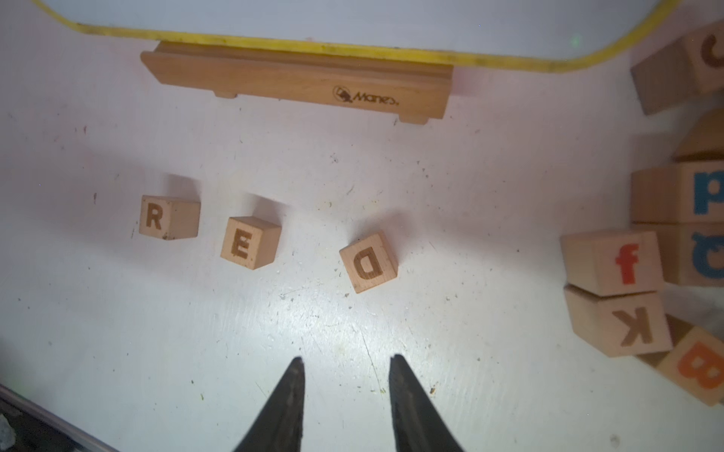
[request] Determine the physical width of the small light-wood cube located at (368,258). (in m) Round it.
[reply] 0.03m.
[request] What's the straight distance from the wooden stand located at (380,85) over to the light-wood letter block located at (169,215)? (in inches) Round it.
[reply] 7in.
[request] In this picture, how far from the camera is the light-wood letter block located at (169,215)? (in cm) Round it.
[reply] 20cm.
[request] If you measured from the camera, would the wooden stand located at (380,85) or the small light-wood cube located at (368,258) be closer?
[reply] The wooden stand.
